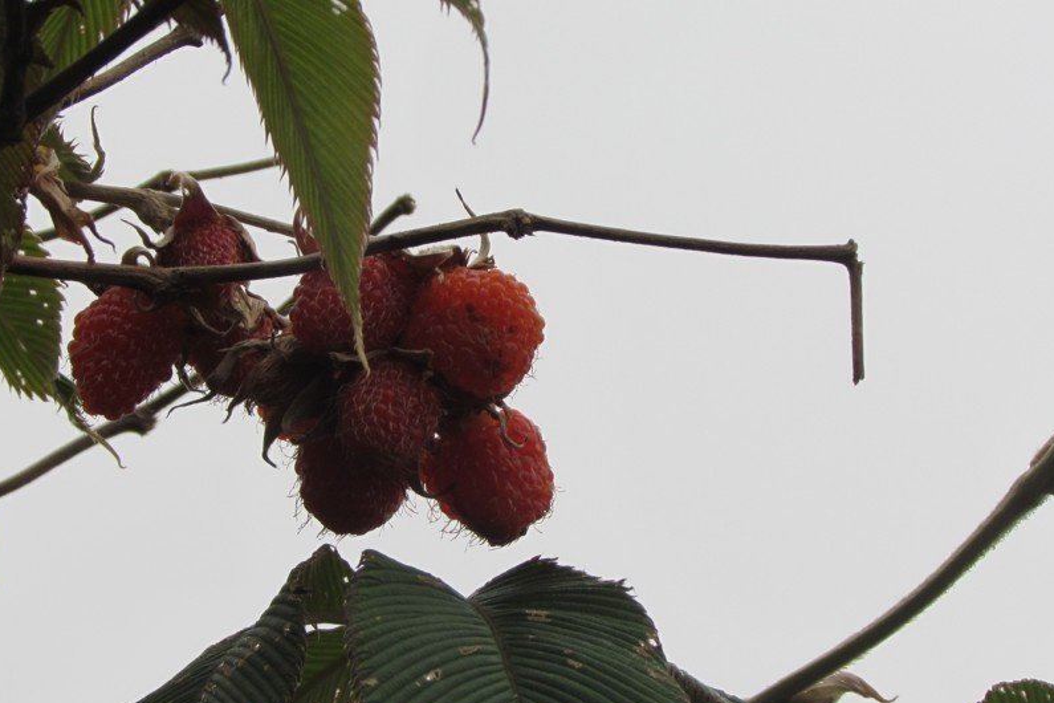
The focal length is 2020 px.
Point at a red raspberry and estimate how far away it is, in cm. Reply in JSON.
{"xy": [476, 330], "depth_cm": 26.5}
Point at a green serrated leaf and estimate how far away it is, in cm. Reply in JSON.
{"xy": [512, 667], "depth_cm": 24.0}
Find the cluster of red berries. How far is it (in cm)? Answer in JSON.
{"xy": [328, 390], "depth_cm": 27.4}
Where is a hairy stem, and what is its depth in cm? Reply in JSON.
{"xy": [979, 537], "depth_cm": 30.9}
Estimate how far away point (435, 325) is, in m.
0.268
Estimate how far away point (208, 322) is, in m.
0.269
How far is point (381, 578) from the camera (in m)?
0.244
